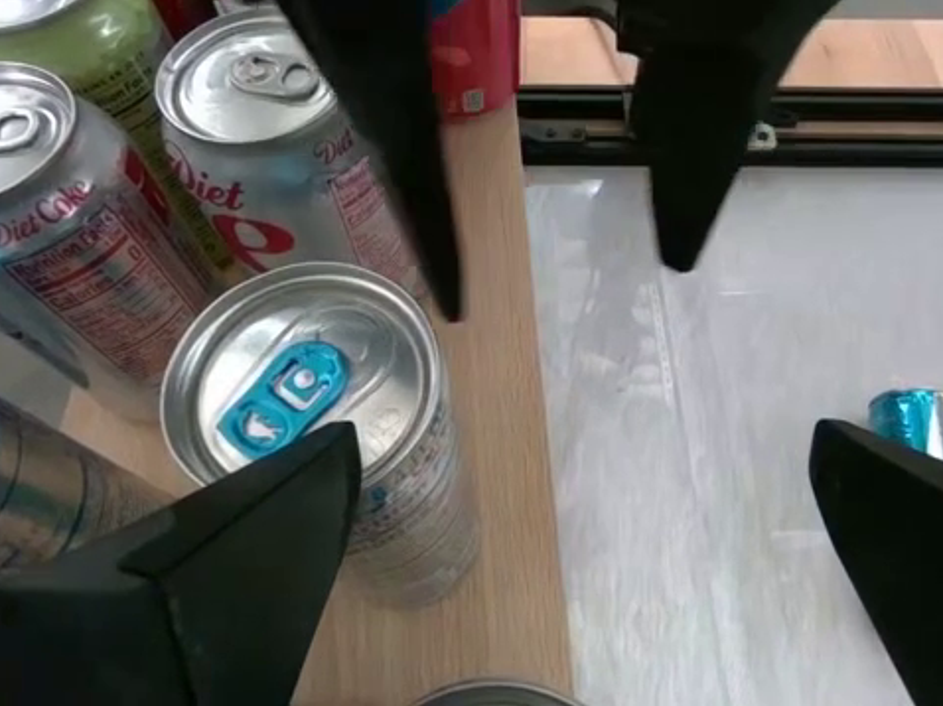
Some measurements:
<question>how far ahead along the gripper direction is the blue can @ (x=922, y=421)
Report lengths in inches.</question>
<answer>9.0 inches.</answer>
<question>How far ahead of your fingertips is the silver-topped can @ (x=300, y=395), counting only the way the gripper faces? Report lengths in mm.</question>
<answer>15 millimeters.</answer>
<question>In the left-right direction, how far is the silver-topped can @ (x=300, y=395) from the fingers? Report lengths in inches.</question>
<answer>Left by 2.1 inches.</answer>
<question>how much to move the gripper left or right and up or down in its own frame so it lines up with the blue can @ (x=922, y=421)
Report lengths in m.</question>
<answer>Right by 0.214 meters, down by 0.107 meters.</answer>
